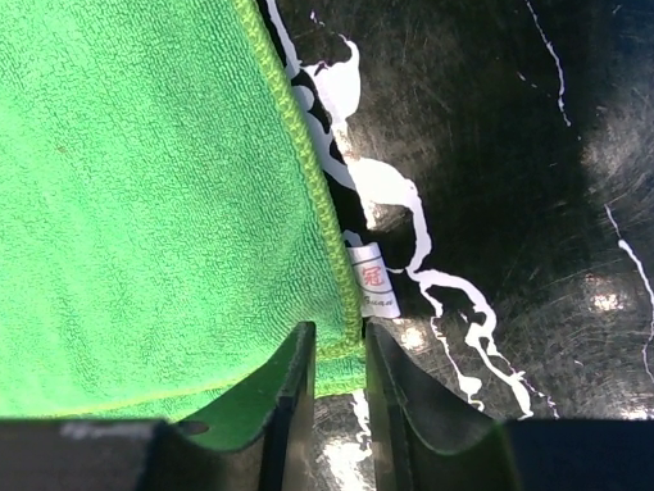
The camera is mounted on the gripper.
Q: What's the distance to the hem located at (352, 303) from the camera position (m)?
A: 0.152 metres
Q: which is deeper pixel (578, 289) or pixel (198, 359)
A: pixel (198, 359)
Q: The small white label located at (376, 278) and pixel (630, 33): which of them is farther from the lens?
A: the small white label located at (376, 278)
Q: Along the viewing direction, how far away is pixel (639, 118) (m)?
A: 0.114 metres
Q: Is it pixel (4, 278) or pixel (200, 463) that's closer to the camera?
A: pixel (200, 463)
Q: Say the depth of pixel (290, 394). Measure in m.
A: 0.100 metres
